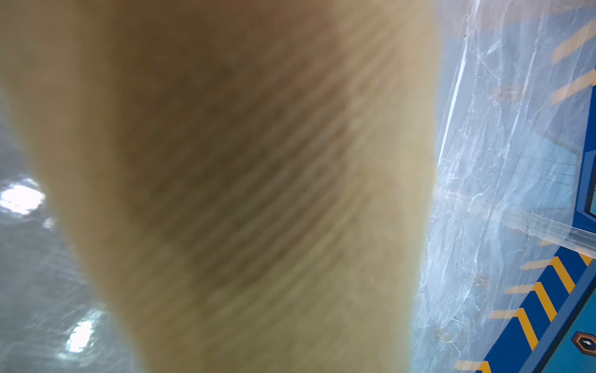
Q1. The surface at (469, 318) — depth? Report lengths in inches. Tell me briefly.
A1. I'd say 14.7 inches.

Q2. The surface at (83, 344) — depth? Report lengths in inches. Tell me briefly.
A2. I'd say 4.0 inches.

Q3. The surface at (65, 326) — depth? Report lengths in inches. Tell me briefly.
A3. I'd say 3.7 inches.

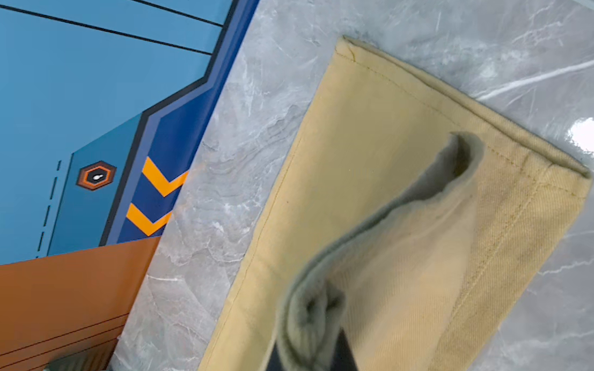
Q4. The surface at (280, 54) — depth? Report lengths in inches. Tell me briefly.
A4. I'd say 15.4 inches.

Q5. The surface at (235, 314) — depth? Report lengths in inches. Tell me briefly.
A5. I'd say 18.5 inches.

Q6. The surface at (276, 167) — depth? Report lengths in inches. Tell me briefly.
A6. I'd say 15.9 inches.

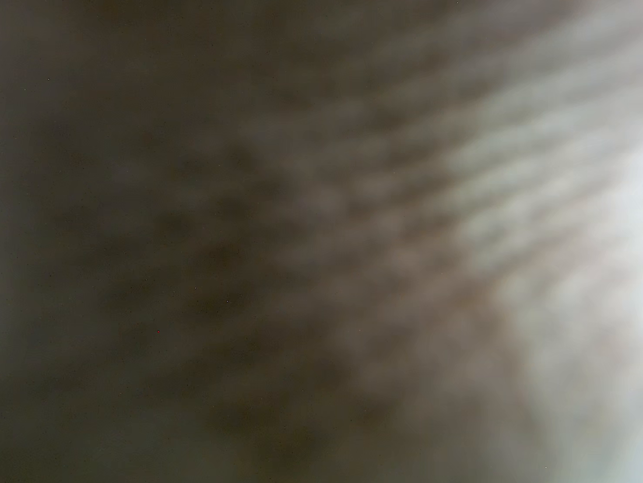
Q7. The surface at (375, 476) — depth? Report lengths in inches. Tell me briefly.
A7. I'd say 0.5 inches.

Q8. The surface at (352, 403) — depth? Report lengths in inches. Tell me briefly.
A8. I'd say 0.5 inches.

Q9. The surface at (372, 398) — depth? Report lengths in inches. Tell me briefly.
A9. I'd say 0.5 inches.

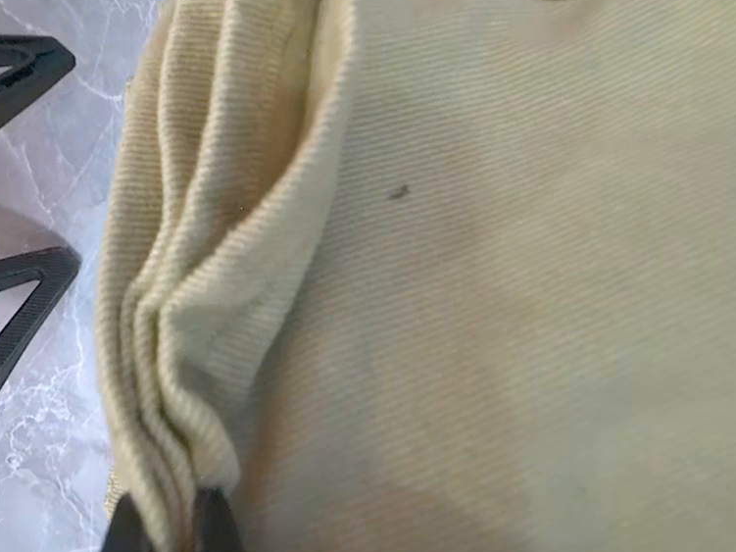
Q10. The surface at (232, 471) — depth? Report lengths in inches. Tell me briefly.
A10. I'd say 4.0 inches.

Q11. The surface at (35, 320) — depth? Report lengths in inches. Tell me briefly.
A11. I'd say 9.1 inches.

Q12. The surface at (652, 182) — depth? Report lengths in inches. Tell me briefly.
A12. I'd say 6.4 inches.

